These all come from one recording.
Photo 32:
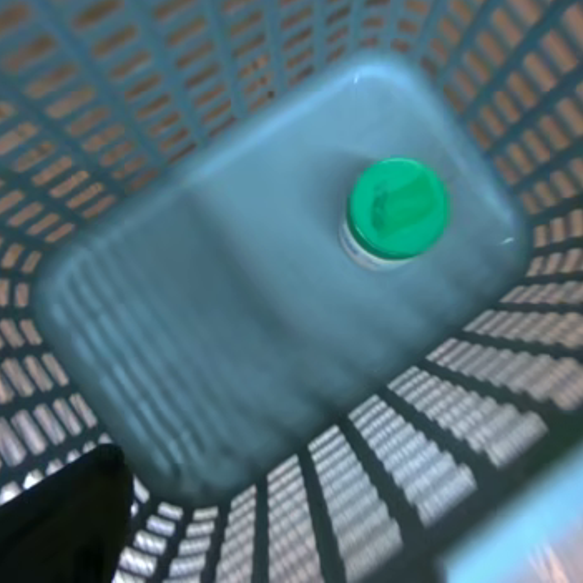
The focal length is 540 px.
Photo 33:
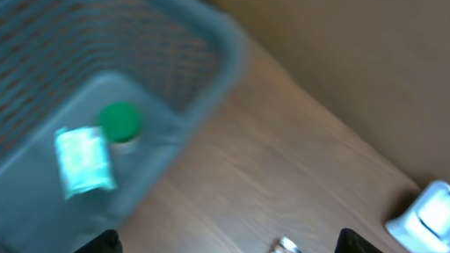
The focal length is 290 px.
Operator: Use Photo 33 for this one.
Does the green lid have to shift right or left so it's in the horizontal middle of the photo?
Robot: Right.
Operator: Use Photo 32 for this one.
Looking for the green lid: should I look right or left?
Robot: Right.
